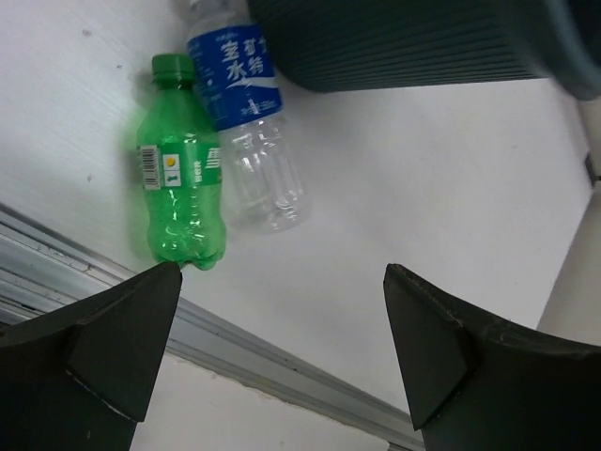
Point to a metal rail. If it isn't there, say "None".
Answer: (243, 352)
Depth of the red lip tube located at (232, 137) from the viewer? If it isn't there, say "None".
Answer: None
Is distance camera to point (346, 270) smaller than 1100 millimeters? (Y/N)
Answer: Y
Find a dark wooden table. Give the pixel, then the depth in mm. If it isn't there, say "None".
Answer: None
